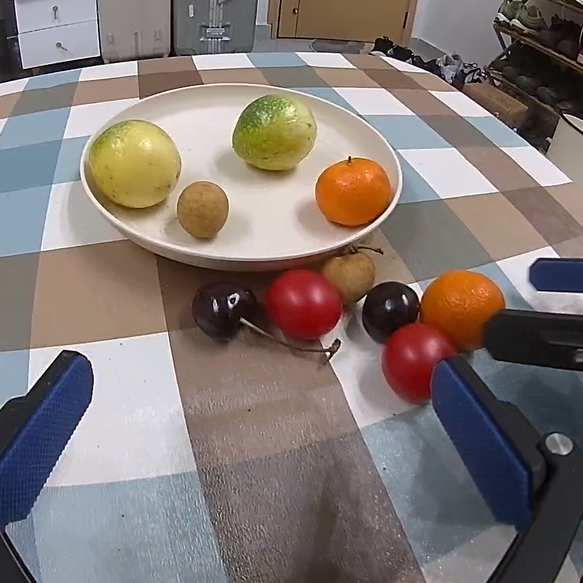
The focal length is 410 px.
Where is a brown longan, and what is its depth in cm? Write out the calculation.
Location: (201, 210)
Edges: (185, 230), (220, 187)
Apparent size = √((220 − 185)² + (230 − 187)²) = 55 px
Physical size ≈ 2.8 cm
Distance from the camera = focal length × physical size / apparent size = 410 × 2.8 / 55 = 20.9 cm
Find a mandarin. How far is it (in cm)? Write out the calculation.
Location: (353, 191)
Edges: (318, 208), (389, 177)
Apparent size = √((389 − 318)² + (208 − 177)²) = 77 px
Physical size ≈ 4.3 cm
Distance from the camera = focal length × physical size / apparent size = 410 × 4.3 / 77 = 22.9 cm
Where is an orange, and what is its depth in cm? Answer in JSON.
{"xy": [461, 306], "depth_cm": 15.3}
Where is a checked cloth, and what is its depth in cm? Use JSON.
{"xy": [7, 233], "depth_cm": 20.9}
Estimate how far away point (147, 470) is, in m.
0.127
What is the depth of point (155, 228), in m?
0.216
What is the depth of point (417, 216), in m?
0.250
